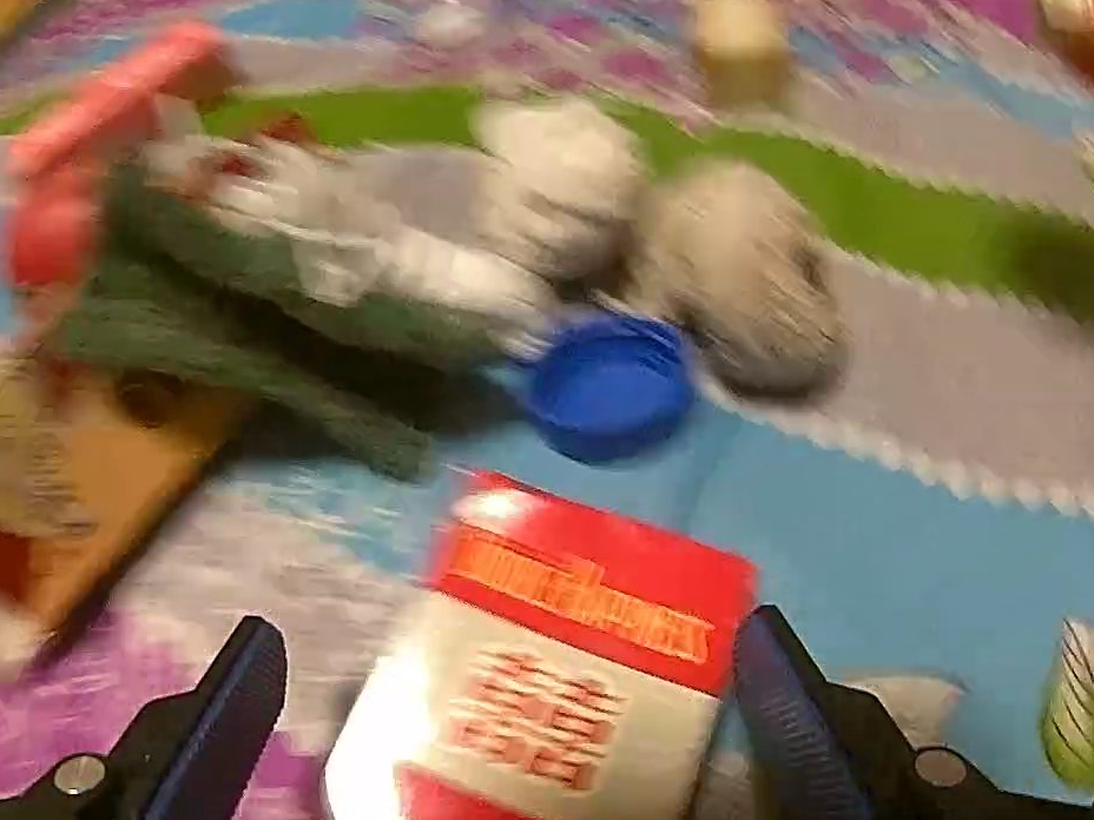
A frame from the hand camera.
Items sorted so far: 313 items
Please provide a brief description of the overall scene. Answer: A red and whitish box with red characters lies between two dark gripper fingers on a colourful patterned surface. Beyond it are a round blue object and a blurred cluster of items, including dark green, white, beige and coral-red shapes.
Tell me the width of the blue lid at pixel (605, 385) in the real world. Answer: 38 millimeters
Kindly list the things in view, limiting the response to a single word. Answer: Clutter
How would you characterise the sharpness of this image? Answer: Noticeably motion-blurred
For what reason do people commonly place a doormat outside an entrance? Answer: A doormat allows people to wipe dirt and moisture from their shoes before entering.
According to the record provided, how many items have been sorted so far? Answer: 313 items
